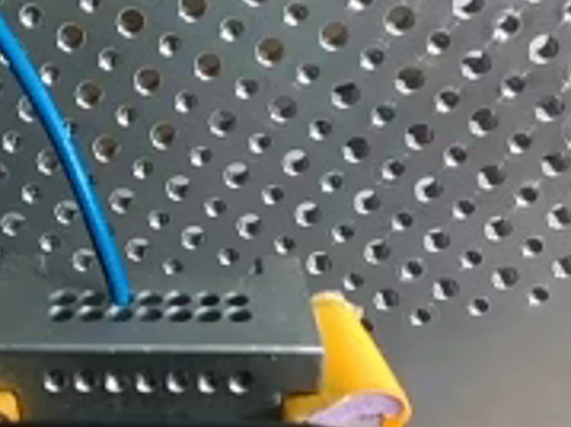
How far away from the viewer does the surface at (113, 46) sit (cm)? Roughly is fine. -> It's about 30 cm away.
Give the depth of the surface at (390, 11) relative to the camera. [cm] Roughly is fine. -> Roughly 31 cm.
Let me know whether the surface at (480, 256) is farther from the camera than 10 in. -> Yes.
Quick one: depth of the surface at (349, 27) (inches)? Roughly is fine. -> 12 in.
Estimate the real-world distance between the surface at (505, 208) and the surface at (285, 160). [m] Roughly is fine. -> Roughly 0.07 m in a straight line.
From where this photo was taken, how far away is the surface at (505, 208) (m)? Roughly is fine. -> Approximately 0.34 m.
